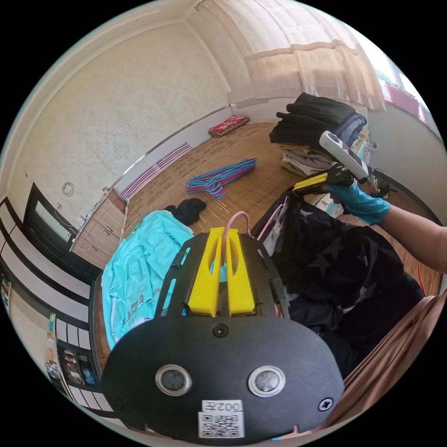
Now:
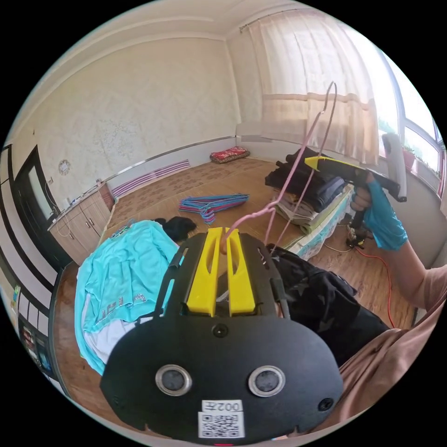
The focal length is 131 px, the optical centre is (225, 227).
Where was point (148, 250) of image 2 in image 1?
[160, 240]
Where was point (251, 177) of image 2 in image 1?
[256, 141]
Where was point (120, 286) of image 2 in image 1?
[140, 283]
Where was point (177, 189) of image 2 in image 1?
[182, 173]
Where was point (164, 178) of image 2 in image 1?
[167, 166]
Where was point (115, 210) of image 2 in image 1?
[128, 211]
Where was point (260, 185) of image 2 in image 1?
[266, 146]
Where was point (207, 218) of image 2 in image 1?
[216, 193]
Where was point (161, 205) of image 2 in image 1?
[169, 193]
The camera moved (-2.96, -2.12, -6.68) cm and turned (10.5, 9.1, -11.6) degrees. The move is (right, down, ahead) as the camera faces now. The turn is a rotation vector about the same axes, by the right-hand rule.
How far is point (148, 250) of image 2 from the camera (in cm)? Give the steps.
In image 1: (160, 240)
Lens distortion: too large to triangulate
Depth: about 55.7 cm
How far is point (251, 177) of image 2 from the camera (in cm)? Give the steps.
In image 1: (256, 141)
Lens distortion: too large to triangulate
Depth: about 133.1 cm
